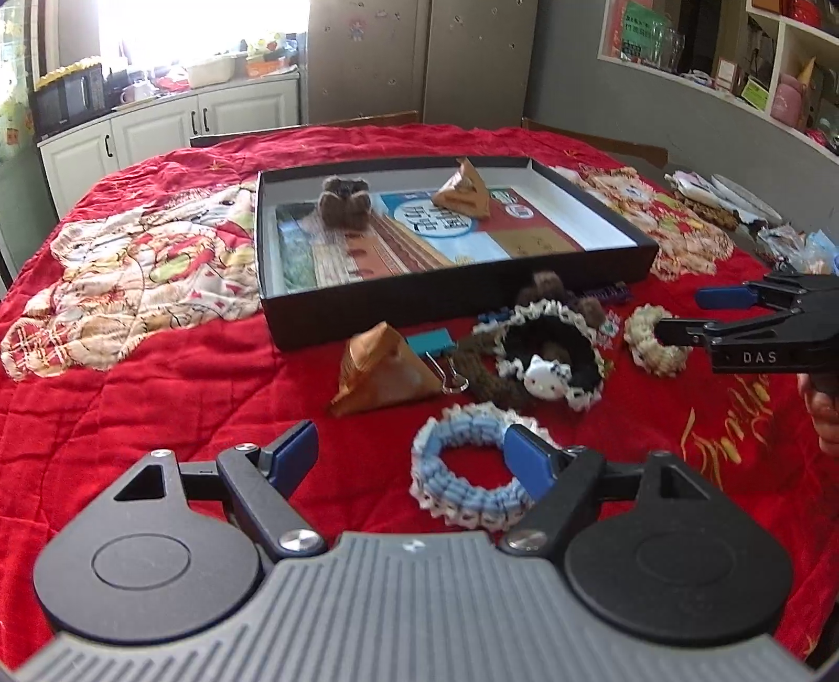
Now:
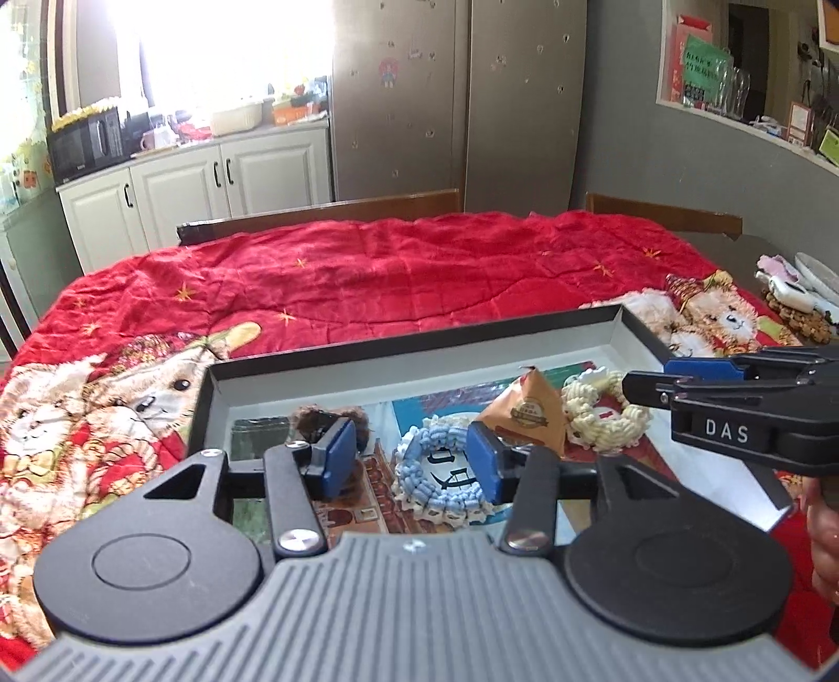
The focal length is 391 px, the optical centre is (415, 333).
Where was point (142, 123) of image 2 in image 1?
[121, 80]
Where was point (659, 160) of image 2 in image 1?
[599, 106]
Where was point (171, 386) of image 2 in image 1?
[220, 203]
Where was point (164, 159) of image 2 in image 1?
[144, 110]
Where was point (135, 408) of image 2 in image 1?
[190, 219]
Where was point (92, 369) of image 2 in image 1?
[145, 209]
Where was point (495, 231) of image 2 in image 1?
[446, 134]
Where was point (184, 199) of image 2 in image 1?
[162, 146]
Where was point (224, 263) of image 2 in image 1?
[242, 151]
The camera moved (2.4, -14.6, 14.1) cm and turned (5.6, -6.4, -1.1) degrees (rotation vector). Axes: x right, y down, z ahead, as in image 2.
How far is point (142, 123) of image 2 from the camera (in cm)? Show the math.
Match in image 1: (121, 80)
Lens distortion: too large to triangulate
Depth by eye ≈ 129.3 cm
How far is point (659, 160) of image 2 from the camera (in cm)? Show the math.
Match in image 1: (599, 106)
Lens distortion: too large to triangulate
Depth by eye ≈ 99.1 cm
